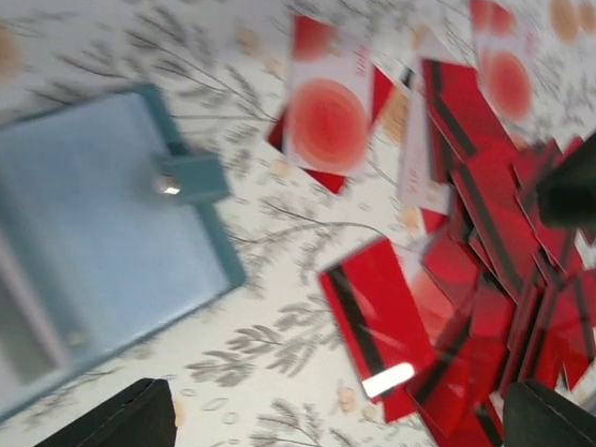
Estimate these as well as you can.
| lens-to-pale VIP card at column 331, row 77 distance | 11 in |
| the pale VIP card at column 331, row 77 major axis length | 3 in |
